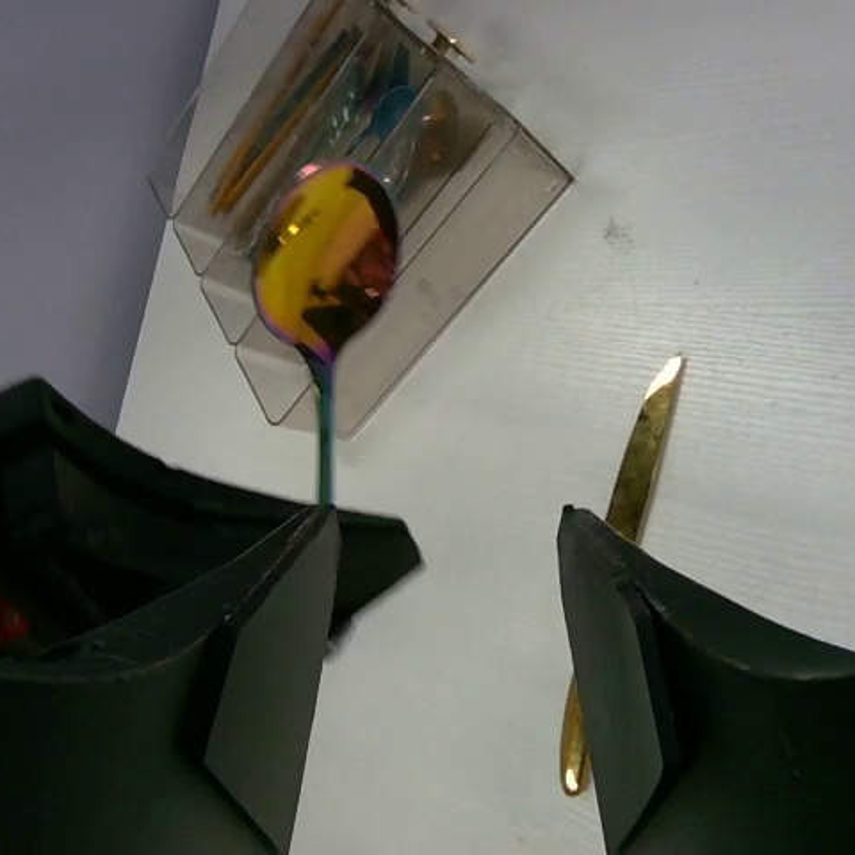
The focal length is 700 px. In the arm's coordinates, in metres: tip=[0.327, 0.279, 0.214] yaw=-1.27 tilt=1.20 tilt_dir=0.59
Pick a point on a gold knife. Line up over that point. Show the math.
Gold knife: pixel (631, 497)
Spot straight below the gripper: (730, 565)
Gap right in the image ≈ -0.042 m
Gap up in the image ≈ 0.034 m
Image right, in the arm's axes = (cos(yaw), sin(yaw)) = (cos(-1.27), sin(-1.27)) = (0.296, -0.955)
Image up, in the arm's axes = (-sin(yaw), cos(yaw)) = (0.955, 0.296)
Move = gap right × image right + gap up × image up = -0.042 × (0.296, -0.955) + 0.034 × (0.955, 0.296) = (0.020, 0.050) m
Goal = tip + move = (0.327, 0.279) + (0.020, 0.050) = (0.347, 0.329) m
Length of the move = √(0.020² + 0.050²) = 0.054 m
Lined up to begin with (within 0.02 m)? 0.054 ≥ 0.02, so no
